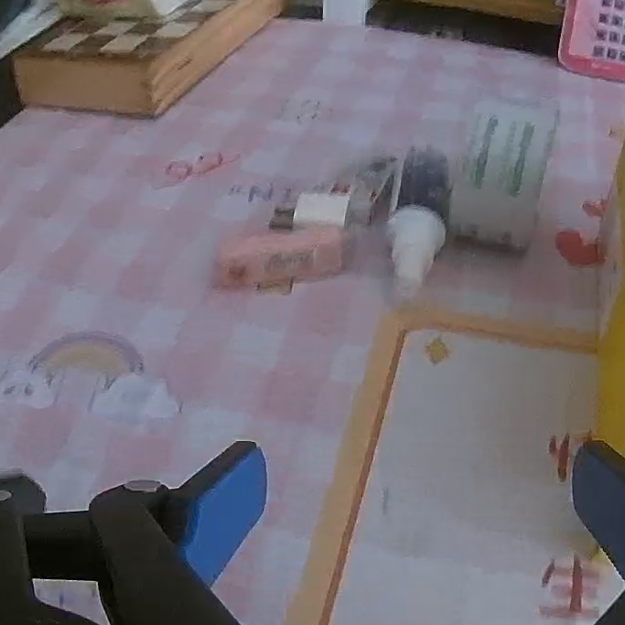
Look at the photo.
Which direction, right or left, is a sideways-moving arm going if it passes over the tape roll at 501,167 before the pink eraser-like block at 280,258?
=> Left.
Suppose the tape roll at 501,167 gets nudged to the right in the picture; would it end up more centred?
=> No.
If I tell a helper to swap the white-capped bottle at 416,220 with the pink eraser-like block at 280,258, in which direction would they carry the pink eraser-like block at 280,258 across the image, right or left?
=> Right.
Which side of centre, left or right, is the only one the white-capped bottle at 416,220 is absent from?
=> Left.
